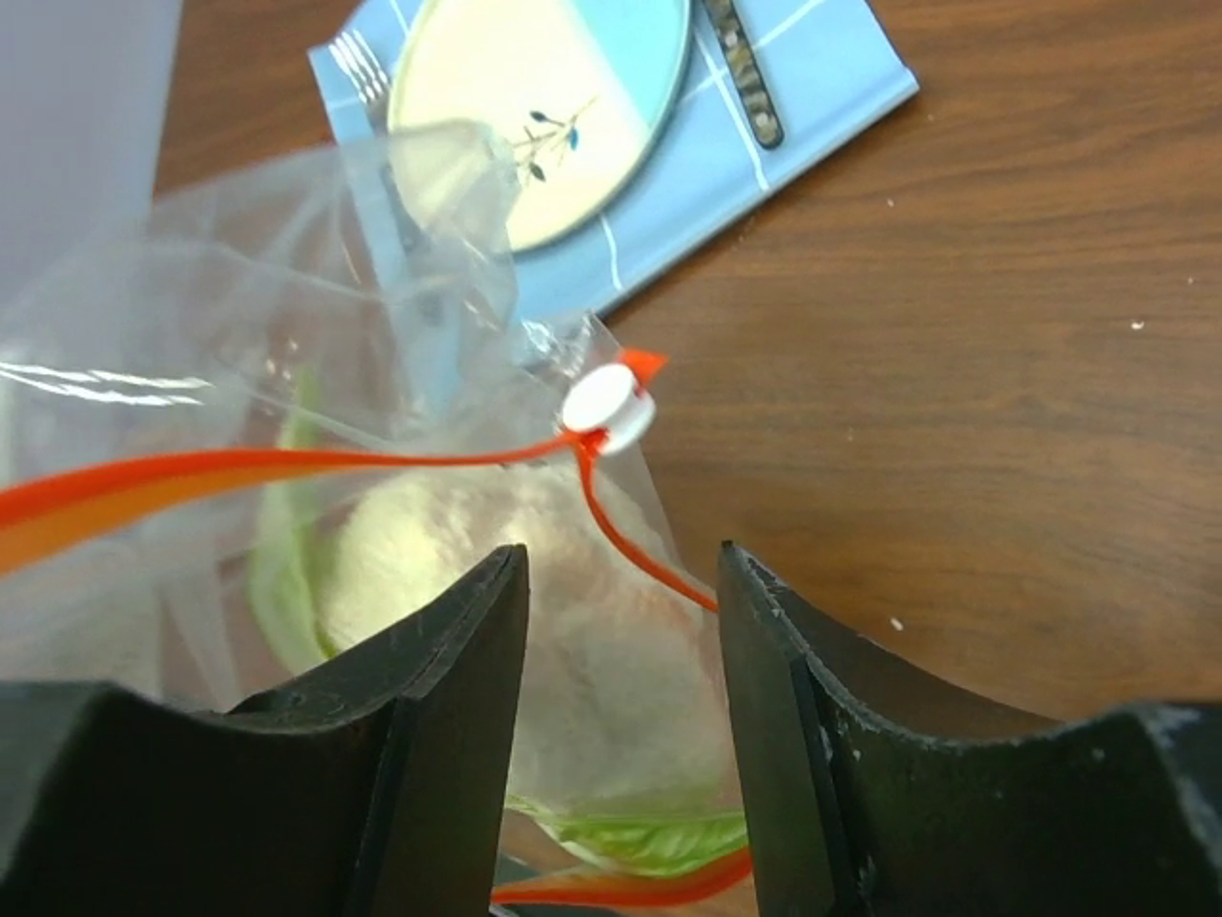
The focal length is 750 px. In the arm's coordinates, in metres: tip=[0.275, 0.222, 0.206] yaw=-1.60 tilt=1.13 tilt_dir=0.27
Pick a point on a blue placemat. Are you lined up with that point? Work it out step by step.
Blue placemat: pixel (833, 71)
Going straight down, the gripper lands at: (869, 580)
Gap right in the picture ~ 0.002 m
Gap up in the picture ~ 0.221 m
Picture right, in the arm's axes = (cos(yaw), sin(yaw)) = (cos(-1.60), sin(-1.60)) = (-0.029, -1.000)
Picture up, in the arm's axes = (-sin(yaw), cos(yaw)) = (1.000, -0.029)
Move = gap right * picture right + gap up * picture up = 0.002 * (-0.029, -1.000) + 0.221 * (1.000, -0.029) = (0.221, -0.008) m
Target = tip + move = (0.275, 0.222) + (0.221, -0.008) = (0.496, 0.214) m
Length of the move = sqrt(0.221**2 + (-0.008)**2) = 0.221 m
Lined up (within 0.02 m)? 0.221 >= 0.02, so no
